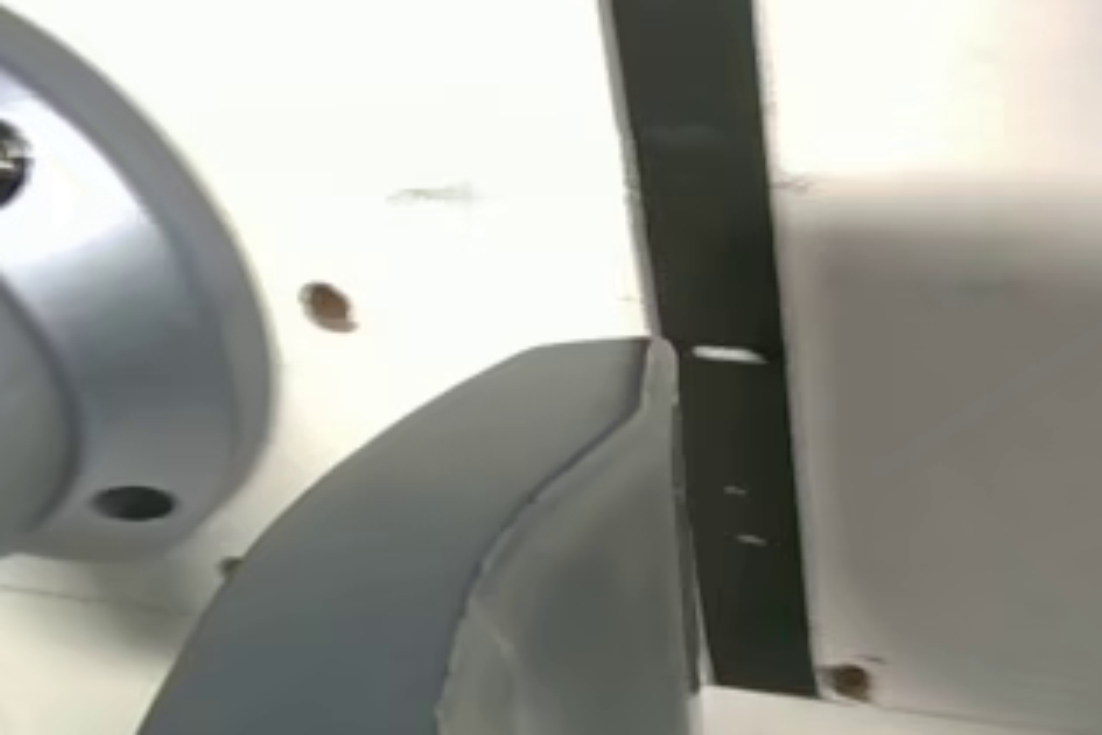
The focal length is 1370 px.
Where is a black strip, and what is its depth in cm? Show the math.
Location: (701, 162)
Opposite edges: (633, 212), (772, 200)
Size in the image = √((772 - 633)² + (212 - 200)²) = 140 px
Actual size ≈ 1.9 cm
Distance from the camera = focal length · actual size / size in the image = 1370 · 1.9 / 140 = 18.6 cm
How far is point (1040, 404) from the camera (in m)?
0.185
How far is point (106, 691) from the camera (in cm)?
29.6
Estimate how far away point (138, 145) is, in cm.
19.6
